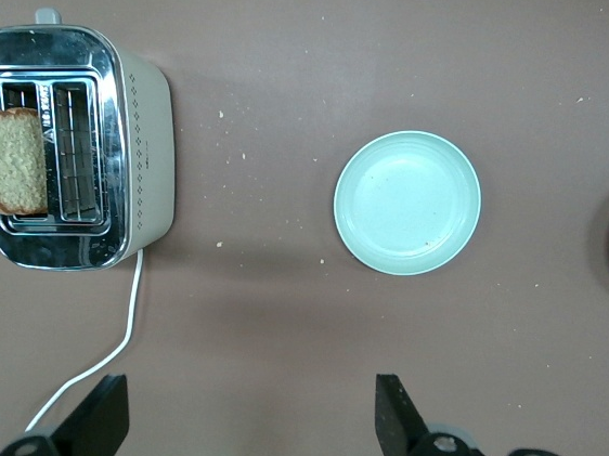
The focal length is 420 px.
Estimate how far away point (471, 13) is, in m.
0.544
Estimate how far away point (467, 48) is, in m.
0.551
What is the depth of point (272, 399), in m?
0.649
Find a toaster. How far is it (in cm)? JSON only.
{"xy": [135, 155], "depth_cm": 44.2}
